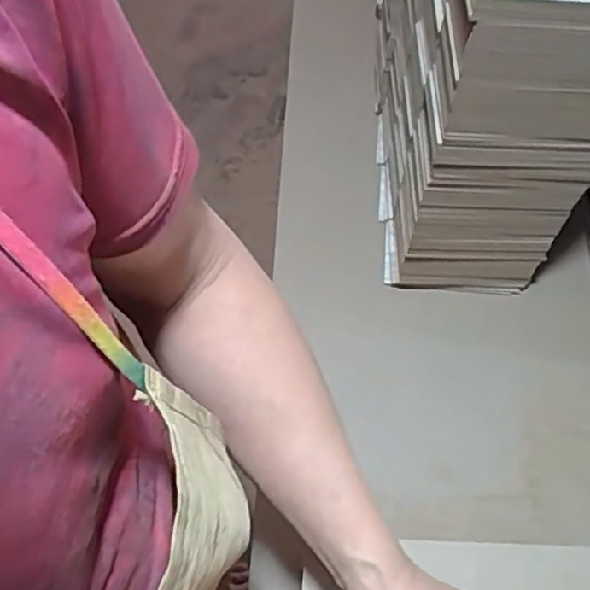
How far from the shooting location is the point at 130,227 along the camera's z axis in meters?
0.312

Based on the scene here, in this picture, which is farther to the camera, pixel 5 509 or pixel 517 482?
pixel 517 482

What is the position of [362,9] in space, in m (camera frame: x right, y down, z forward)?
(0.137, -0.559, 1.314)

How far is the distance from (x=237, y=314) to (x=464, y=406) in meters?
0.418

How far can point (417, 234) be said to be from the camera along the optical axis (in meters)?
0.707

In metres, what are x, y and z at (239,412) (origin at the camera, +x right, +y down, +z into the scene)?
(-0.033, 0.073, 0.396)

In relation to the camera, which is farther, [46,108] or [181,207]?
[181,207]

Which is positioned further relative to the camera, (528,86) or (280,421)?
(528,86)

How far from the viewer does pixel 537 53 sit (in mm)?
506

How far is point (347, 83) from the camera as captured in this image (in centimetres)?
143.0

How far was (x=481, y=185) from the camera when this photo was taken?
0.636 metres

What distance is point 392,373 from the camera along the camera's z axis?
2.478 ft

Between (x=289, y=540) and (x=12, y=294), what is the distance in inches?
18.66

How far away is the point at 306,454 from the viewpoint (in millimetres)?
391

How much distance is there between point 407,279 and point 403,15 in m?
0.319

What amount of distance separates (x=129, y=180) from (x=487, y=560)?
1.333ft

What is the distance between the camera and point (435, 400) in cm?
73.3

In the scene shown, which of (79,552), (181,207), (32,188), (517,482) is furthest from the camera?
(517,482)

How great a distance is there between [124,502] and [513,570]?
0.346 m

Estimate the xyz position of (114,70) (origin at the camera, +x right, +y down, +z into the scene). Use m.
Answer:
(-0.071, -0.089, 0.273)

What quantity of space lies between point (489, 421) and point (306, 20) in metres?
1.061

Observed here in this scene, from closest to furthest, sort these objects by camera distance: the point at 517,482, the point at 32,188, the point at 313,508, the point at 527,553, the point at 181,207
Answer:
the point at 32,188
the point at 181,207
the point at 313,508
the point at 527,553
the point at 517,482

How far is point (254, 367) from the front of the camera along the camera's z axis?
394mm
